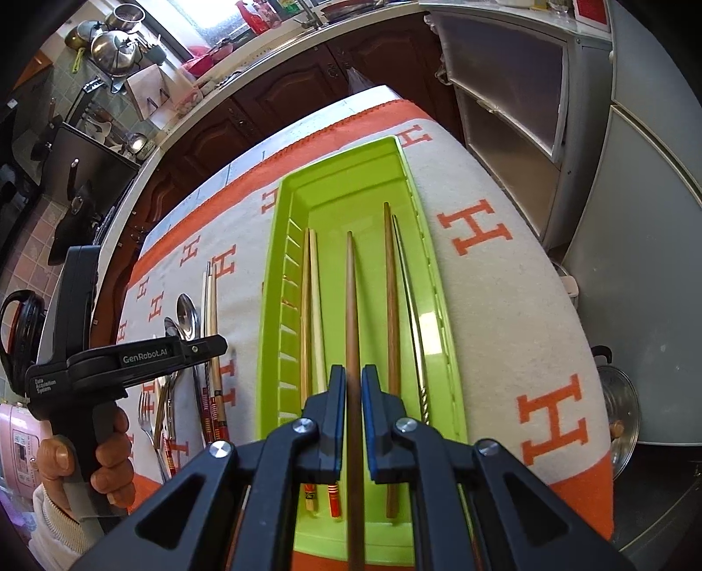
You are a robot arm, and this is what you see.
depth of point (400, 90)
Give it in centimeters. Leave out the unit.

73.3

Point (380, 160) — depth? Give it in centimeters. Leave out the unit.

21.8

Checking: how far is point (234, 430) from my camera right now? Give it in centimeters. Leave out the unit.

20.2

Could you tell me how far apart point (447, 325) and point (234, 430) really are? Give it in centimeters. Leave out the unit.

19.8

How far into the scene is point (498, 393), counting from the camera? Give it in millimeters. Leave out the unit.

138

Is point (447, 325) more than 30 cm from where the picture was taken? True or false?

false

